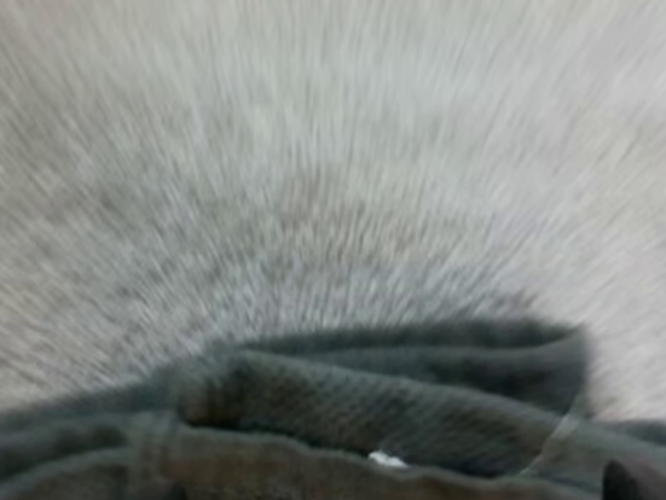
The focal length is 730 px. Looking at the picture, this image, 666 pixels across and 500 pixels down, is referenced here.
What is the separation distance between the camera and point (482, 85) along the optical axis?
157mm

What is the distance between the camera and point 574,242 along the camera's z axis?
0.531 ft

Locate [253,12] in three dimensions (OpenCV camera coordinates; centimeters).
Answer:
(-1.6, -4.9, 15.3)

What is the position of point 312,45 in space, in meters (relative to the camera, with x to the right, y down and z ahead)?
(-0.004, -0.043, 0.154)

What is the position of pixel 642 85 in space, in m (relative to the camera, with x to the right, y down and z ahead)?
(0.067, -0.036, 0.159)

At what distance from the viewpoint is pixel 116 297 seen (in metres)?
0.16

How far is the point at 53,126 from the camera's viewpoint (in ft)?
0.50

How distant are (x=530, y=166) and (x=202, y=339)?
8.0cm

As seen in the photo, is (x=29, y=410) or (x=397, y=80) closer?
(x=29, y=410)

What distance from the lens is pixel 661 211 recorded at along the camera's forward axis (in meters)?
0.16

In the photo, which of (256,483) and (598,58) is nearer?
(256,483)

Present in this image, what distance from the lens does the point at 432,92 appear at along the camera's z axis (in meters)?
0.16

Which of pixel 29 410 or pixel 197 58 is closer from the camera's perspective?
pixel 29 410

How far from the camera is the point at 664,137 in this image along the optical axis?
161mm

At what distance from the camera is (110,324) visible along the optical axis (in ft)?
0.52

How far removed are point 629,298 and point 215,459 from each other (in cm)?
10.1

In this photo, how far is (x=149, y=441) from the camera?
11.7cm

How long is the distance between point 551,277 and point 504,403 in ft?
0.17

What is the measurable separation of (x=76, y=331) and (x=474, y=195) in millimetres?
89

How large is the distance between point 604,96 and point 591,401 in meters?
0.07

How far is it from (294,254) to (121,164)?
40mm
